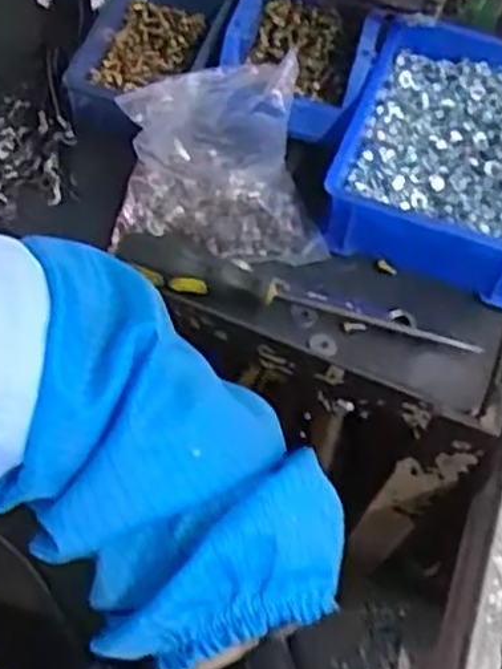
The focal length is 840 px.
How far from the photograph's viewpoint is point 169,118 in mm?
557

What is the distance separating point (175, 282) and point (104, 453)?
0.251 metres

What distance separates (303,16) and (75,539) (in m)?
0.510

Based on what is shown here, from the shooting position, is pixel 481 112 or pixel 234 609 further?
pixel 481 112

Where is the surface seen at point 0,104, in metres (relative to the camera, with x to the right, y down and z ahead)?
(-0.194, -0.178, 0.619)

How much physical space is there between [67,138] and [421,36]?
27.5 cm

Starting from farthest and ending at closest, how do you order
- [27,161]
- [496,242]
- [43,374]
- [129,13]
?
[129,13], [27,161], [496,242], [43,374]

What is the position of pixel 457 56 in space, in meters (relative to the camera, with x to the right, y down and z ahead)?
(0.155, -0.210, 0.628)

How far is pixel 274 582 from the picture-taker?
0.311 metres

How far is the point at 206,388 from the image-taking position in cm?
34.4

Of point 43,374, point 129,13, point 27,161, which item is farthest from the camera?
point 129,13

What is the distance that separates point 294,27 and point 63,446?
1.602 feet

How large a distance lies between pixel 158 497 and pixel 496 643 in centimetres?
26.6

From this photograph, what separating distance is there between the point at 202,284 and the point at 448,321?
0.165 meters

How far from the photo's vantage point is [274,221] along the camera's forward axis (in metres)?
0.576

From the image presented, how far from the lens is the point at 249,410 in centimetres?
36.6

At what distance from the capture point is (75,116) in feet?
1.989

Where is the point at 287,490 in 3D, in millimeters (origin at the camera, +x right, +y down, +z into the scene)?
(13, 56, 317)

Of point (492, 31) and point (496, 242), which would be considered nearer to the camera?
point (496, 242)

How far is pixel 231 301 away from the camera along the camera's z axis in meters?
0.546

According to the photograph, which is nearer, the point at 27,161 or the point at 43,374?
the point at 43,374

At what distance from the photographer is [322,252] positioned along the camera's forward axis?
1.920ft

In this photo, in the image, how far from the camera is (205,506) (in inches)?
12.36
